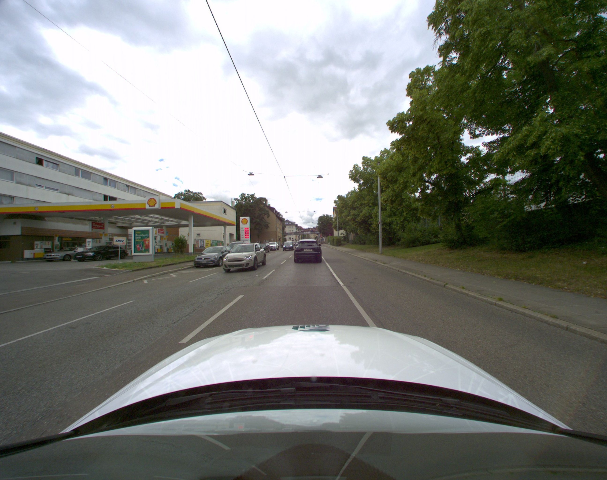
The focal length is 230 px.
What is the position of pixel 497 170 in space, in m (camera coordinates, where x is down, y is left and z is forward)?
(-2.75, -7.78, 9.33)

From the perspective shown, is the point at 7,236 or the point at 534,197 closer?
the point at 534,197

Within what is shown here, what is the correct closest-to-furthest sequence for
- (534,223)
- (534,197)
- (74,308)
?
(74,308) < (534,197) < (534,223)

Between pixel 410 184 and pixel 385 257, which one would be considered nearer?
pixel 410 184

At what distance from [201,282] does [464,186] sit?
582 inches

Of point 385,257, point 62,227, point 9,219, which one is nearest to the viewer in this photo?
point 385,257

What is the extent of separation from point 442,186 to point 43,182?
41736 millimetres

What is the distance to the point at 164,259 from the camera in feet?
62.8

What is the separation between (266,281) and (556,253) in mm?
11135

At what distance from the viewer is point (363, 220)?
25638 mm

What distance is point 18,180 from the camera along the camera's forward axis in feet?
80.3

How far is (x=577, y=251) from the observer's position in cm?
819

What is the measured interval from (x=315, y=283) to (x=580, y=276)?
7.44 meters

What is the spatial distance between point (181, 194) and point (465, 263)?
6707cm

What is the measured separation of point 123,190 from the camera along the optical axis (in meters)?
38.4

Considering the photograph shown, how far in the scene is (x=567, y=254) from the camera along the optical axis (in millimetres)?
8252

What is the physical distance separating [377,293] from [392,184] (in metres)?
10.3

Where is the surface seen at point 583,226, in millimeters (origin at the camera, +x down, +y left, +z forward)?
(-531, -12184, 10020)

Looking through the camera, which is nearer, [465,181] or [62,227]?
[465,181]

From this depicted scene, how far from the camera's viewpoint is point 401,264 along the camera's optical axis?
12.7 metres

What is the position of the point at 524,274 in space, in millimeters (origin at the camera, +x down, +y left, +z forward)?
(1123, -6814, 7141)

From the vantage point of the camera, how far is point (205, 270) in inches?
552

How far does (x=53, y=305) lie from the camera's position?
6776 millimetres
